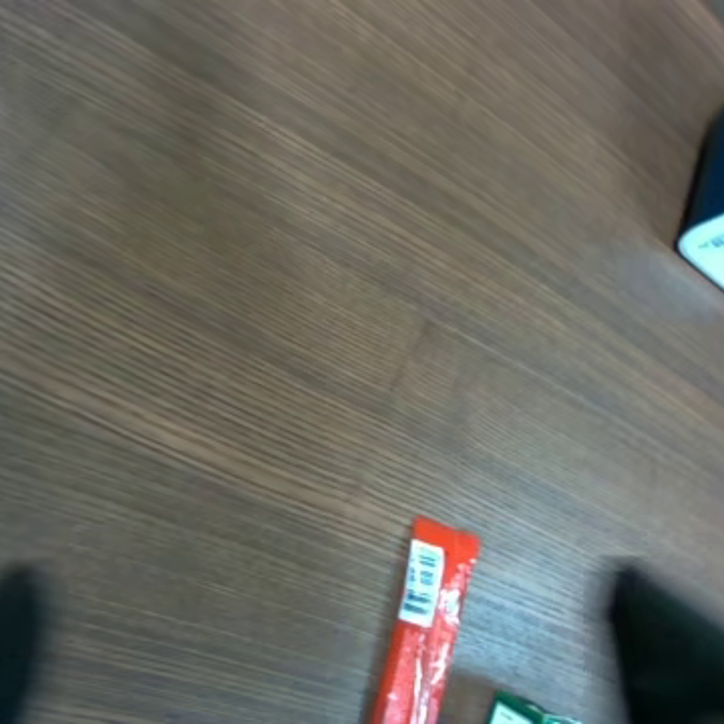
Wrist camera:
In this image, how far are the gripper's fingertips from the red packet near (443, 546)? Use millimetres.
Estimated at 200 mm.
